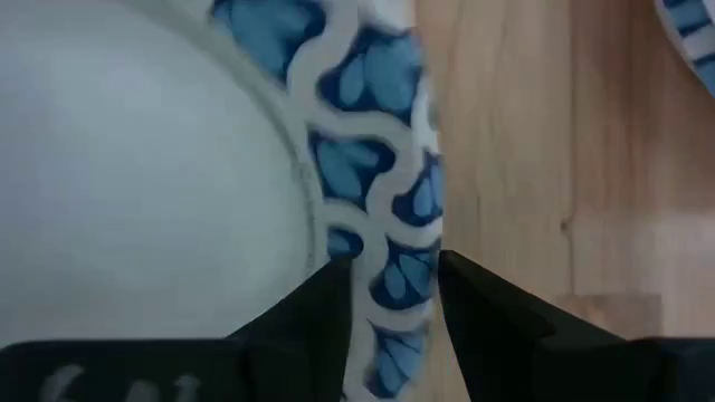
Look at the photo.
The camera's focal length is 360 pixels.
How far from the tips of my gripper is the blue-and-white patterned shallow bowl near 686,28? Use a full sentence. The blue-and-white patterned shallow bowl near 686,28 lies roughly 4.9 inches from the fingertips.
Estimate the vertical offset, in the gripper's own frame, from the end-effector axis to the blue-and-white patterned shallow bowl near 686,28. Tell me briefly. Move 2.7 inches up.
